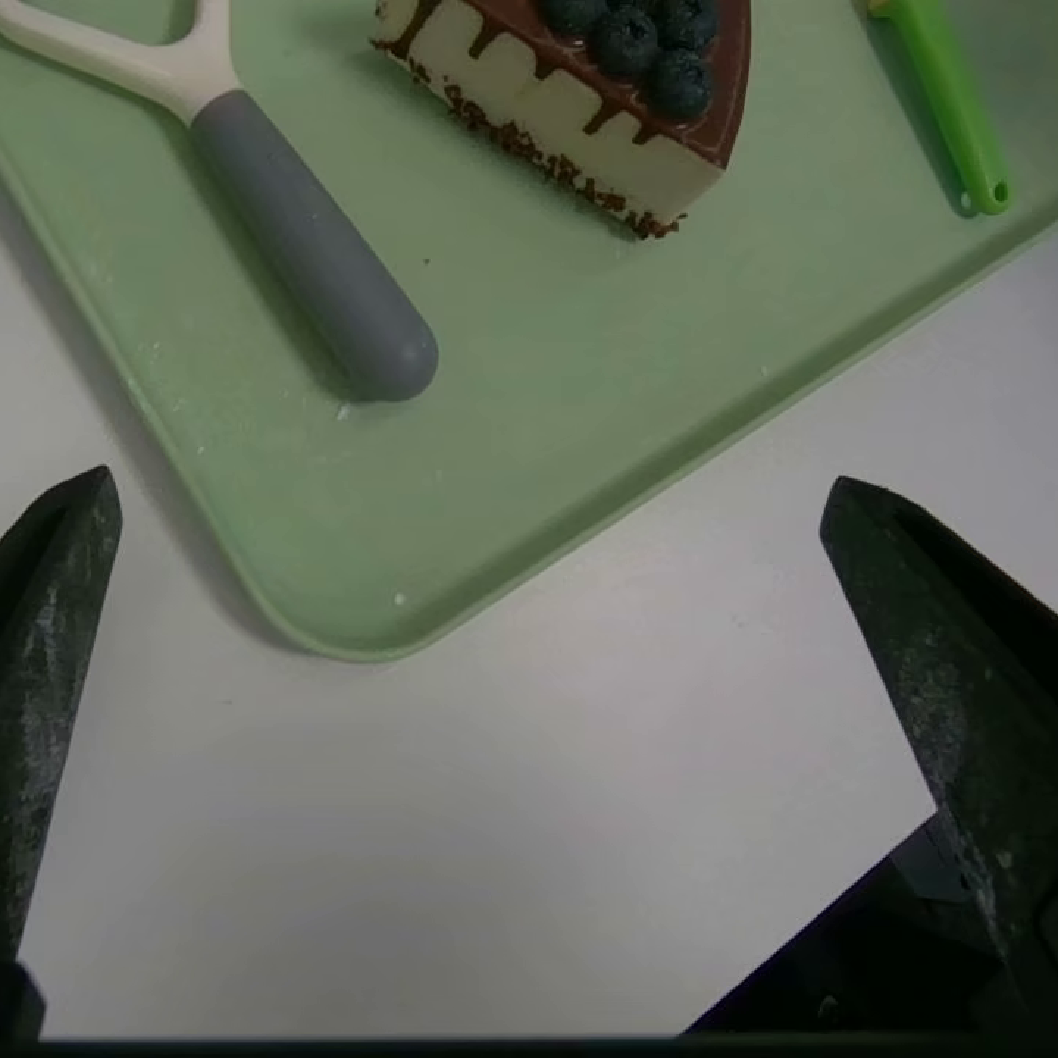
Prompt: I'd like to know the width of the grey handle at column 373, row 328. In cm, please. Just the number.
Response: 2.1

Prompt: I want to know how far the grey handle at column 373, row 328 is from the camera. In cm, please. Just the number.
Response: 23.2

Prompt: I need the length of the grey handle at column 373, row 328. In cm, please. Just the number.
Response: 8.7

